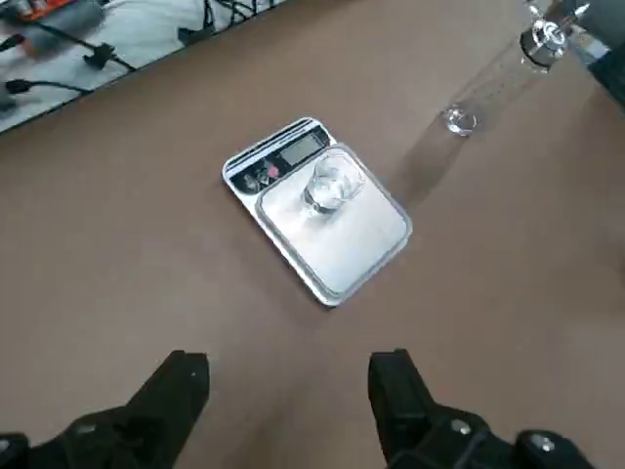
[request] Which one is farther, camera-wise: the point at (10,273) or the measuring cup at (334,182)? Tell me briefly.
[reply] the measuring cup at (334,182)
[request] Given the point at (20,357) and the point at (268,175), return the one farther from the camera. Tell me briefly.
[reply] The point at (268,175) is further.
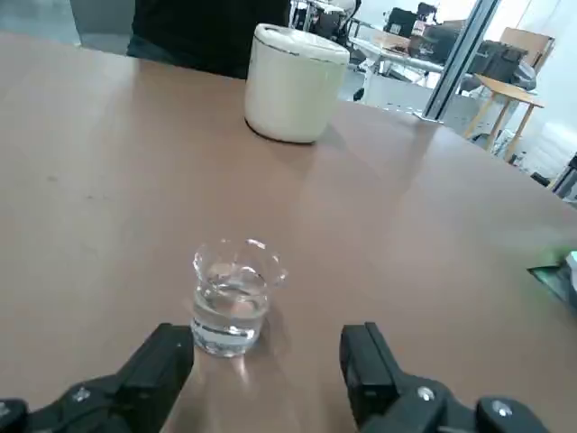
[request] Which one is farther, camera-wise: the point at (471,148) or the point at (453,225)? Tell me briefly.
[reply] the point at (471,148)
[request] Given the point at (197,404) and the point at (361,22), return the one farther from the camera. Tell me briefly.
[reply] The point at (361,22) is further.
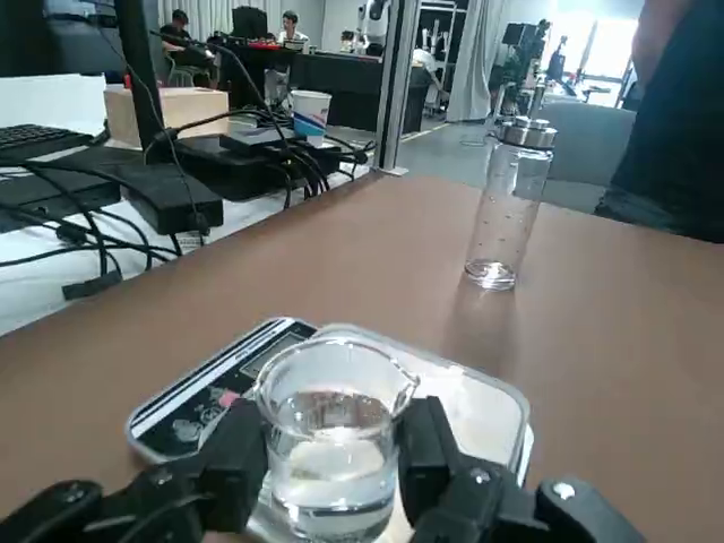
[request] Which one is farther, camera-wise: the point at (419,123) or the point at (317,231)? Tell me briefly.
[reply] the point at (419,123)
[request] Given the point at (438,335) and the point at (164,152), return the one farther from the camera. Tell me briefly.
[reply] The point at (164,152) is further.
